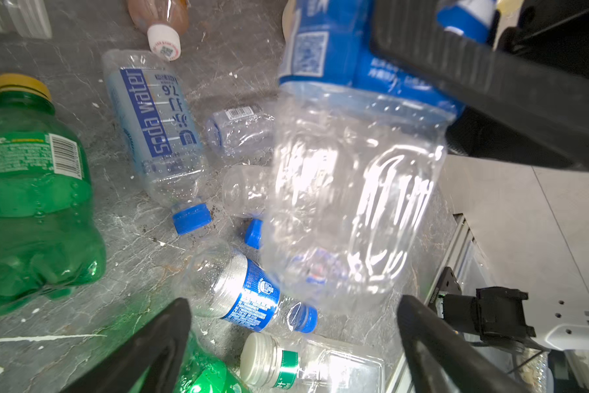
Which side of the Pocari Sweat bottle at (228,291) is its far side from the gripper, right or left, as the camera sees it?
left
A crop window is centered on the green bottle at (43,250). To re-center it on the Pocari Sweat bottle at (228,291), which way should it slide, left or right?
right
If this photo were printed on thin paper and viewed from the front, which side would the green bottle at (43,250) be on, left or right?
left
